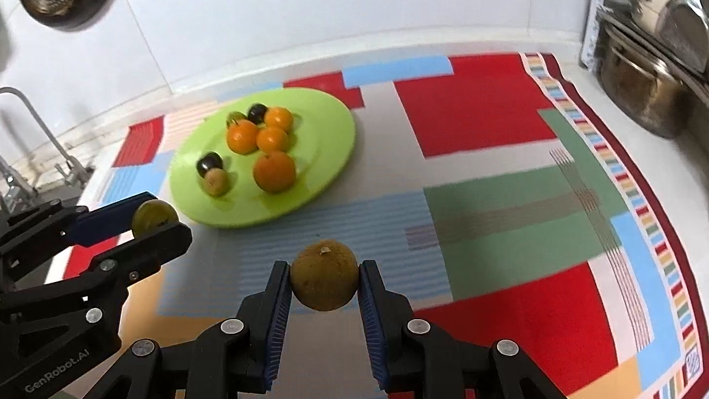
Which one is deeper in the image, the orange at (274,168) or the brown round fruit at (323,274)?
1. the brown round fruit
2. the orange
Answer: 2.
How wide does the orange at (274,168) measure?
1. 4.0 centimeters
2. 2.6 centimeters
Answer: 1.
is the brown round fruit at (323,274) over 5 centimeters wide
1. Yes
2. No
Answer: 2.
